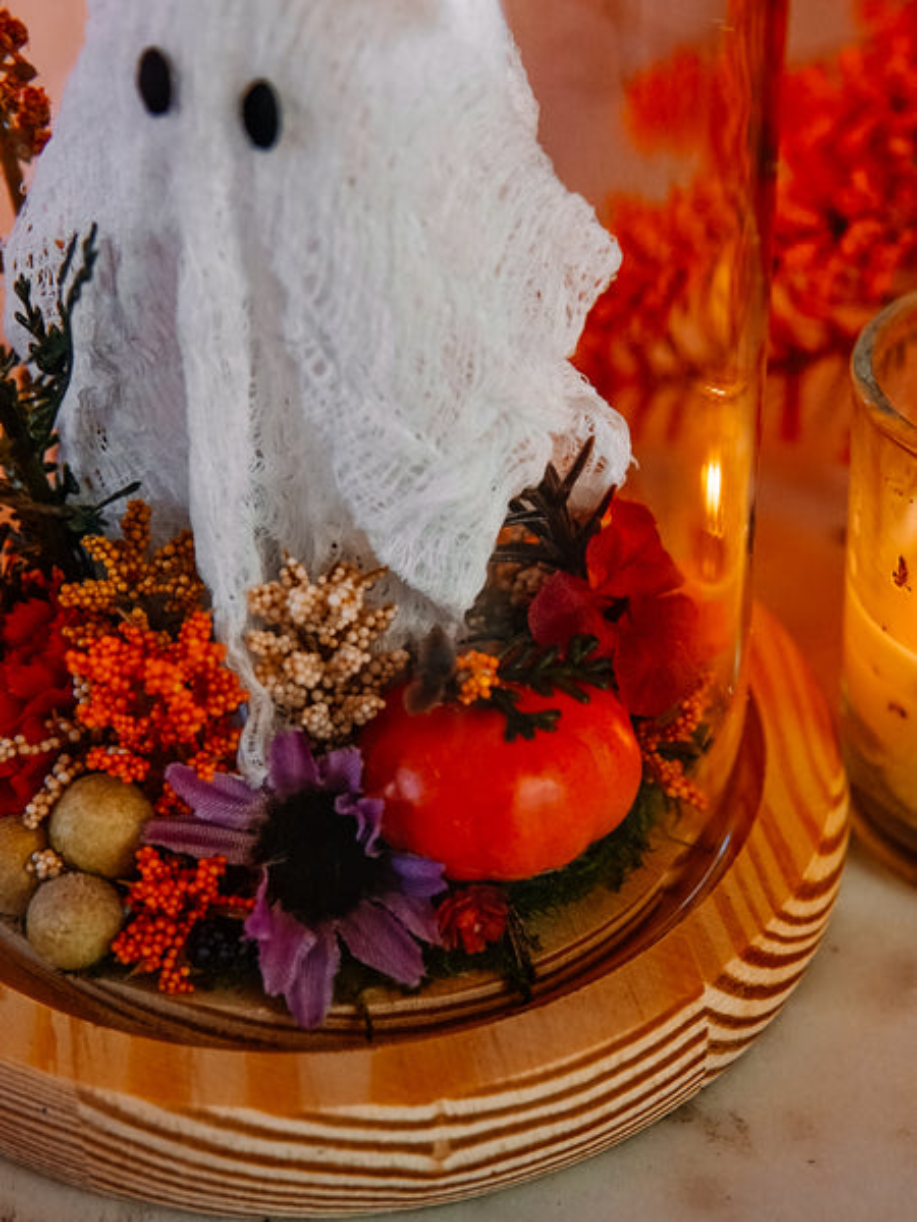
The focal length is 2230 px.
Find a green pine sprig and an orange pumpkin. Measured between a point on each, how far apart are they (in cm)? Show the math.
Green pine sprig: at (553, 522), depth ≈ 36.2 cm
Orange pumpkin: at (502, 783), depth ≈ 34.8 cm
Gap in the image plane ≈ 4.2 cm
Depth gap = 36.2 − 34.8 = 1.4 cm
Straight-line distance = √(gap in the image plane² + depth gap²) = √(4.2² + 1.4²) = 4.4 cm
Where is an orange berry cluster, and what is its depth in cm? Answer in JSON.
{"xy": [157, 699], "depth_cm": 35.7}
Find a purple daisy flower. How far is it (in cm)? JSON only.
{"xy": [310, 870], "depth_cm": 35.1}
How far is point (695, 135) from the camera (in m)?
0.364
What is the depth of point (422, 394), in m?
0.329
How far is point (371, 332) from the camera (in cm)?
32.5
